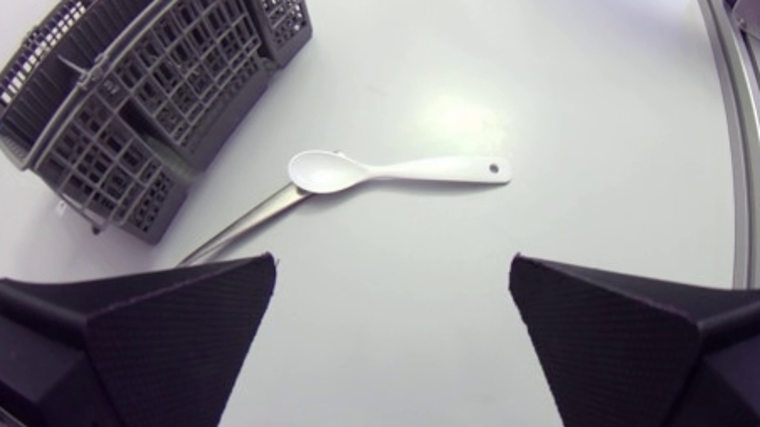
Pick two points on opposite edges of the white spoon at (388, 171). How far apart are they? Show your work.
Real size ≈ 13.2 cm
Edge pixels: (288, 171), (510, 171)
Apparent size = 510 - 288 = 222 px
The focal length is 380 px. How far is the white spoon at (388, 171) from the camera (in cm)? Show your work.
Distance = focal length · real size / apparent size = 380 · 13.2 / 222 = 22.6 cm
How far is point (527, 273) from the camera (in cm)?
9.4
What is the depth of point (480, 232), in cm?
20.8
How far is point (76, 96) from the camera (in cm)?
12.7
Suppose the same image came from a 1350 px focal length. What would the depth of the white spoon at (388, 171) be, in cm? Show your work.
Distance = focal length · real size / apparent size = 1350 · 13.2 / 222 = 80.3 cm
